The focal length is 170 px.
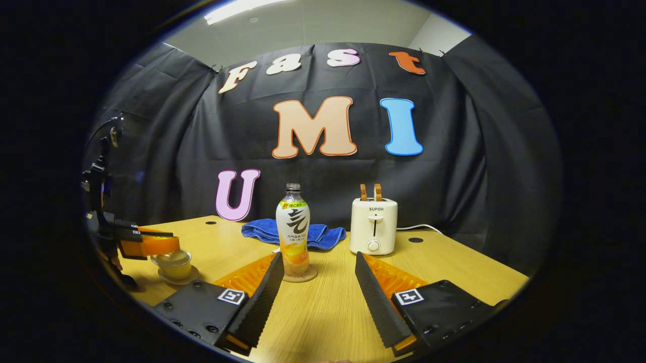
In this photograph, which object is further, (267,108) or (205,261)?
(267,108)

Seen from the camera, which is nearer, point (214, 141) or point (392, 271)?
point (392, 271)

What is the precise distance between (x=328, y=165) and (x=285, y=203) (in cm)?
39.0

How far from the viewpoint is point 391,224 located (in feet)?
1.15

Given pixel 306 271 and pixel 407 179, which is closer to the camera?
pixel 306 271

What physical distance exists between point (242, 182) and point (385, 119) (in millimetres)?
734

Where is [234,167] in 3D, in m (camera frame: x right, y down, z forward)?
(-0.464, -0.104, 0.744)

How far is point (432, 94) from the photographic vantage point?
495 mm

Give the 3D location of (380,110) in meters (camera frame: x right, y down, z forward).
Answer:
(0.233, -0.352, 0.567)

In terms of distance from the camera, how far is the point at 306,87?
2.093 ft

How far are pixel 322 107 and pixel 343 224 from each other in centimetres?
56.3

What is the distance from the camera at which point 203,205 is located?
0.78 meters

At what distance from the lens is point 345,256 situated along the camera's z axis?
0.38 metres

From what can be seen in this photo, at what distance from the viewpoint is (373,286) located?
0.09 meters

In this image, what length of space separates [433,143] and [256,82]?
1.00m

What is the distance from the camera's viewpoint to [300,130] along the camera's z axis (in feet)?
2.11

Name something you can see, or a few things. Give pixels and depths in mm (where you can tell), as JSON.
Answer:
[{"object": "coaster", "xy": [302, 275], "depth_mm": 275}, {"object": "small teacup", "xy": [174, 262]}, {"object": "white toaster", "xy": [373, 227], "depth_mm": 359}, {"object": "bottle", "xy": [293, 227], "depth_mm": 258}]

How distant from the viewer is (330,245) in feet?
1.48
